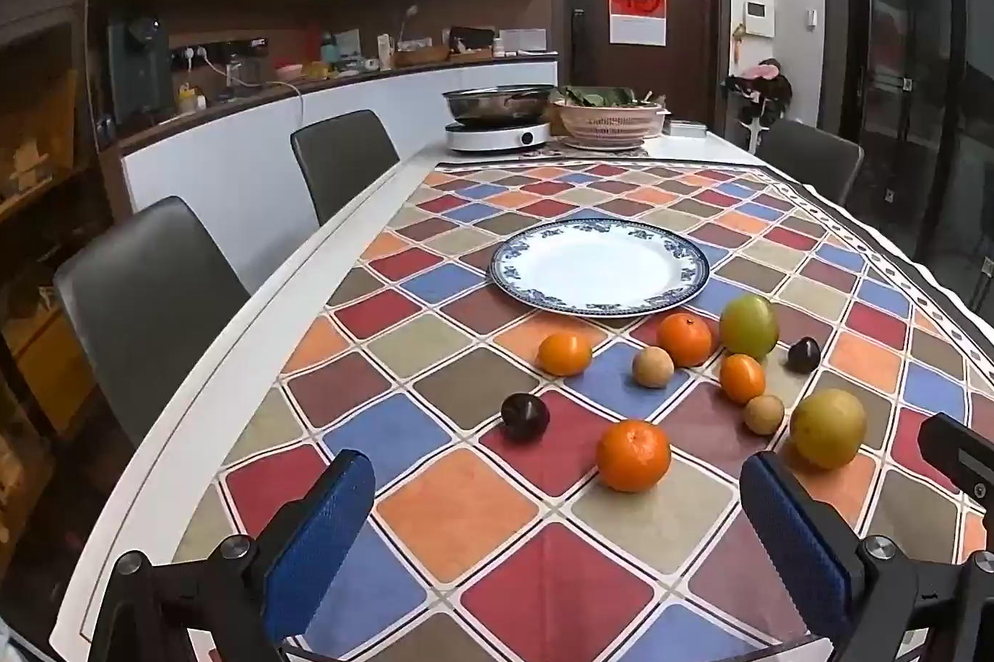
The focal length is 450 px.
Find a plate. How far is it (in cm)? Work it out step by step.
Position in the image: (571, 266)
Opposite edges: (490, 267), (709, 267)
Size in the image = 709 - 490 = 219 px
Physical size: about 21.8 cm
Depth = focal length * physical size / size in the image = 450 * 21.8 / 219 = 44.8 cm
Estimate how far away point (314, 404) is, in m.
0.290
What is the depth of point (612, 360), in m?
0.331
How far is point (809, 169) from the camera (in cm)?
83.6
